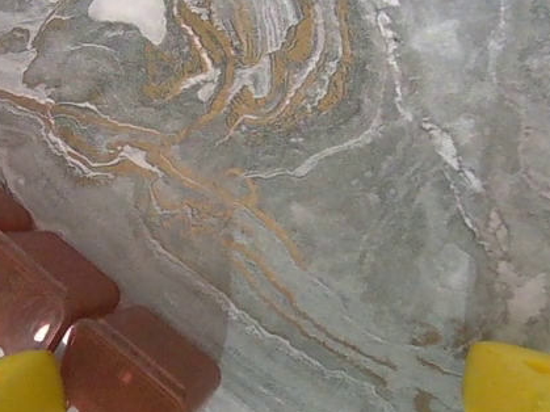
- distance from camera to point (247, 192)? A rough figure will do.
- approximately 110 millimeters
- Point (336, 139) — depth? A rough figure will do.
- approximately 106 millimeters
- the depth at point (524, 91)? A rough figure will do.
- approximately 97 millimeters
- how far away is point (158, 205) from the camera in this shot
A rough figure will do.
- approximately 115 millimeters
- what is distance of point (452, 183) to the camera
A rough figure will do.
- approximately 101 millimeters
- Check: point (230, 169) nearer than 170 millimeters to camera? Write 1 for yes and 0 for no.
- 1
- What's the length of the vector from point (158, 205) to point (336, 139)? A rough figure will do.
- approximately 42 millimeters
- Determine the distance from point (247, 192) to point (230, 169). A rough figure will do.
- approximately 6 millimeters
